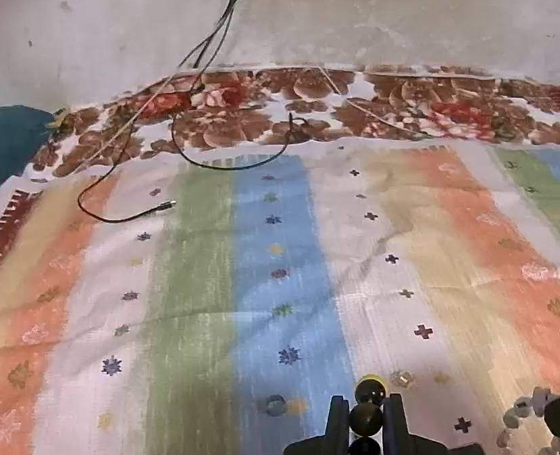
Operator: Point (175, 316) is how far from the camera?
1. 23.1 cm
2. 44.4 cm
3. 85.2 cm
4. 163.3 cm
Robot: 2. 44.4 cm
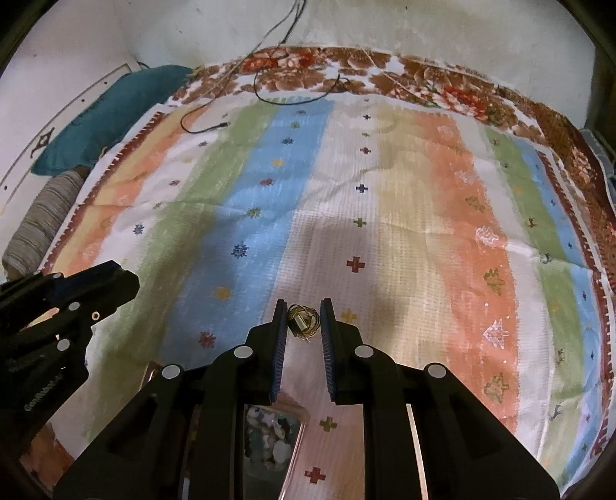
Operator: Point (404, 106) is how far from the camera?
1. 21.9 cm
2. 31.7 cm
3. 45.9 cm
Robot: 3. 45.9 cm
